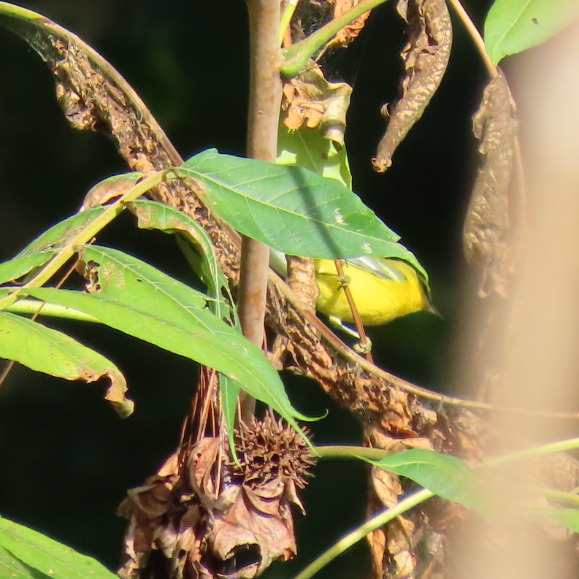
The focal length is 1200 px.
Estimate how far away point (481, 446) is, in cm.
62.4
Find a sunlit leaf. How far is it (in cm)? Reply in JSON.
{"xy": [293, 209], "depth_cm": 45.8}
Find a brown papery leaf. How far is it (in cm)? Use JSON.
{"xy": [493, 190], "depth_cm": 60.6}
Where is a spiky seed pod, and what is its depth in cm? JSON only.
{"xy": [271, 452], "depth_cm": 55.4}
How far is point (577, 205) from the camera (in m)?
0.345
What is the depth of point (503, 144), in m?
0.605
